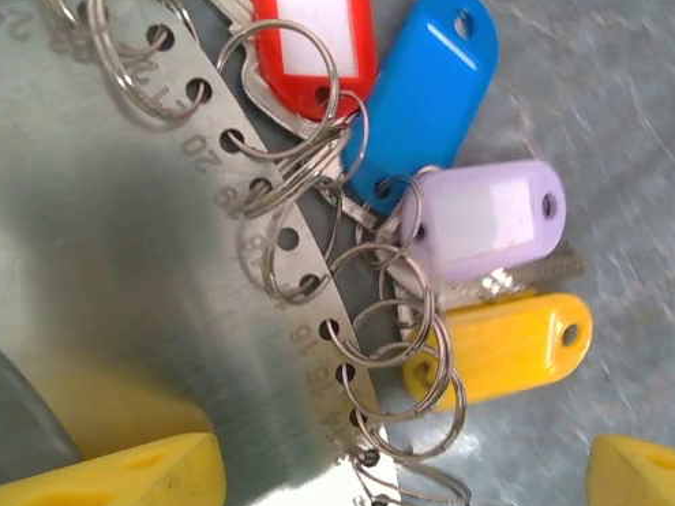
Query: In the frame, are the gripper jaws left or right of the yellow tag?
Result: Left.
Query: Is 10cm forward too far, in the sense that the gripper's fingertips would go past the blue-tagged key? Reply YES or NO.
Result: YES.
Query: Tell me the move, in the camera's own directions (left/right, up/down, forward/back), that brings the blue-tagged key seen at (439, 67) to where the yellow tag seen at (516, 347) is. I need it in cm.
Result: Right by 1.8cm, then down by 5.7cm, then forward by 1.2cm.
